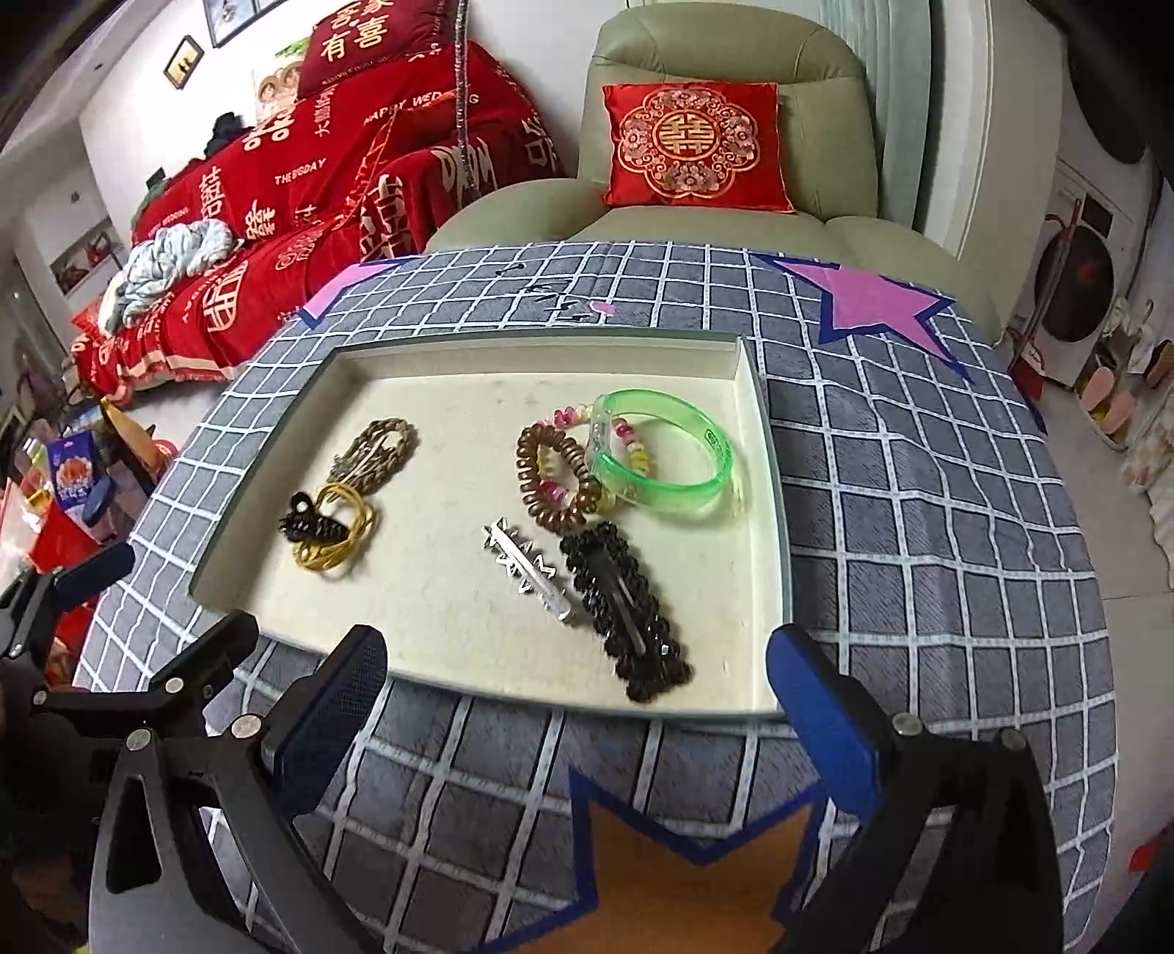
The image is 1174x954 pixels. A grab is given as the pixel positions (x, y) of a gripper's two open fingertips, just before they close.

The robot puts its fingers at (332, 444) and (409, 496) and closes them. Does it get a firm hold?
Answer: Yes

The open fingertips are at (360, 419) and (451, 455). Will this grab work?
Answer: No

